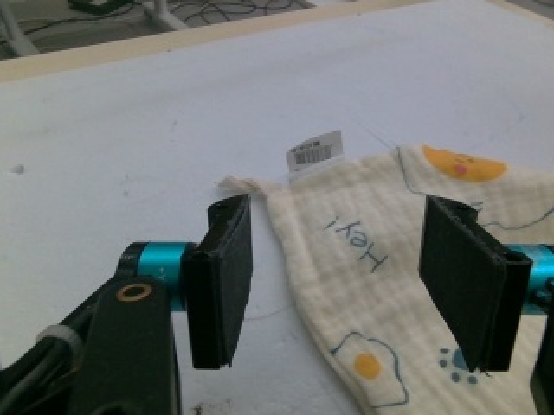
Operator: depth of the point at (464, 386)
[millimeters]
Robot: about 127 mm
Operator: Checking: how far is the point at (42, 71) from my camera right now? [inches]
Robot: about 10.6 in
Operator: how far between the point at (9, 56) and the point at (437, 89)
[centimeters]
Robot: about 173.9 cm
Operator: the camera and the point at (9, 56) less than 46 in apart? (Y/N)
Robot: N
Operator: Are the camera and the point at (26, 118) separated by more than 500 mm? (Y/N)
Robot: N
